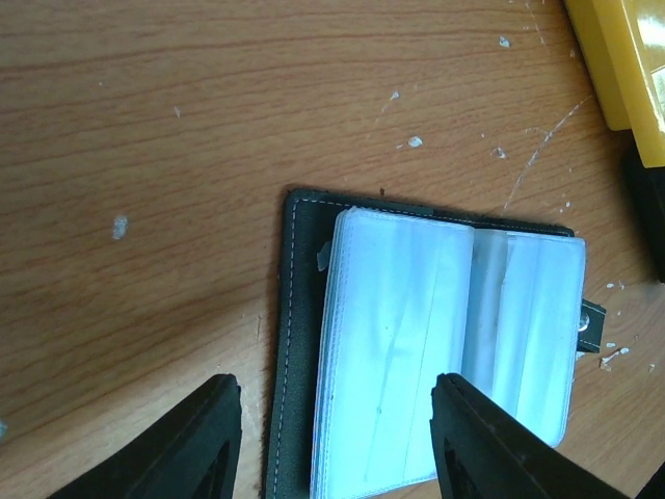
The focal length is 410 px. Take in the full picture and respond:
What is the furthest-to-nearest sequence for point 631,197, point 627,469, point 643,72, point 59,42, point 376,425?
point 627,469
point 631,197
point 643,72
point 376,425
point 59,42

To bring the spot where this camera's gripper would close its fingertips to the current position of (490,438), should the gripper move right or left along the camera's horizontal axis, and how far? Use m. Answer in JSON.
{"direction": "right", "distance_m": 0.024}

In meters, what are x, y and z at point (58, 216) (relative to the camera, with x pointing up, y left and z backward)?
(0.008, 0.065, -0.097)

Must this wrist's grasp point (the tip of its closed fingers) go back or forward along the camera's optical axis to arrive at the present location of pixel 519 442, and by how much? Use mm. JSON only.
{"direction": "back", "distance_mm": 34}

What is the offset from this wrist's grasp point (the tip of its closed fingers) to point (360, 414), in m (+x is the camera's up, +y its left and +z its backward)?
(-0.018, -0.009, -0.036)

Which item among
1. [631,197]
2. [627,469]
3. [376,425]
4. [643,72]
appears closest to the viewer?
[376,425]

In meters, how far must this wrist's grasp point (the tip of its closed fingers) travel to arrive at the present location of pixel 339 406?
0.034

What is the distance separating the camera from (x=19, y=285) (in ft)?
0.308

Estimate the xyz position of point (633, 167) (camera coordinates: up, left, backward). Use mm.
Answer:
(45, -167, -220)

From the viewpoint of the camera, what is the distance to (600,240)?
221mm

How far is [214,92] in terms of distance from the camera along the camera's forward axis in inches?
4.46

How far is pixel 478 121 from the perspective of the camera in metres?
0.167

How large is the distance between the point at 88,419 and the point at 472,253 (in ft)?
0.451

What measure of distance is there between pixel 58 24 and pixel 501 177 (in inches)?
6.40

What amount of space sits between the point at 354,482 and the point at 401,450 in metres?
0.020

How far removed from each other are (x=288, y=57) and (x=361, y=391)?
107 millimetres

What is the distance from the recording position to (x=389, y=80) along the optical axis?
0.143m

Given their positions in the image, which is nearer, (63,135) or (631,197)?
(63,135)

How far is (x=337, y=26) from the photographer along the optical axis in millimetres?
131

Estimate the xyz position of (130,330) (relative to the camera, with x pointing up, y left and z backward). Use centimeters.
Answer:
(-2.1, 5.2, -10.6)

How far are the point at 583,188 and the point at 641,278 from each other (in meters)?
0.088

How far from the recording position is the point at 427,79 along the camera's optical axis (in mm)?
152

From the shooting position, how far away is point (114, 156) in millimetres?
102

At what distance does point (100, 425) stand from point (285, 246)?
68mm

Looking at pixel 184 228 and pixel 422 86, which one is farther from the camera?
pixel 422 86

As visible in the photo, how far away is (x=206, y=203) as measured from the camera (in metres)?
0.114

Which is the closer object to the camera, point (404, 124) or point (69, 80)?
point (69, 80)
